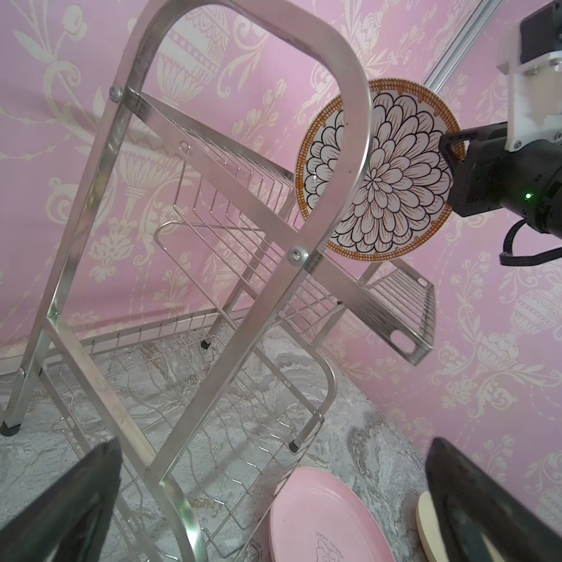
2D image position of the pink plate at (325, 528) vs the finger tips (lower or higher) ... lower
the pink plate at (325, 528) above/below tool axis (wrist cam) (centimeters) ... down: 40.1
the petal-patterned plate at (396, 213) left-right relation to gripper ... right
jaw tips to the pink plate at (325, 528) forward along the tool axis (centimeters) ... 18.2
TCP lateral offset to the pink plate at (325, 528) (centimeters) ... right: 7.5
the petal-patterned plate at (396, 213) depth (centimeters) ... 41.0
